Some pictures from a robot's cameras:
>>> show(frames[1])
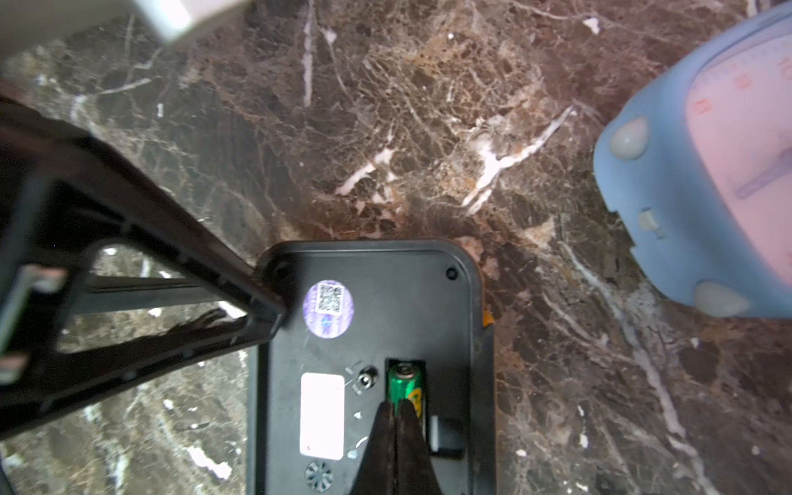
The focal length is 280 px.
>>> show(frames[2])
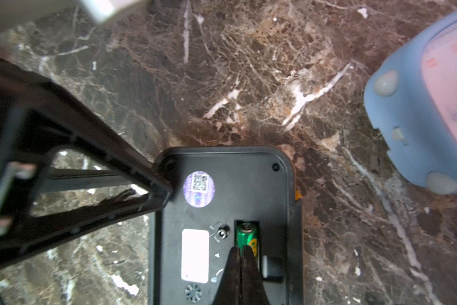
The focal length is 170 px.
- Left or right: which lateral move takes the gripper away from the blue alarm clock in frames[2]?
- Left
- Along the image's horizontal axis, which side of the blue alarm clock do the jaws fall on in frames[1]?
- Left
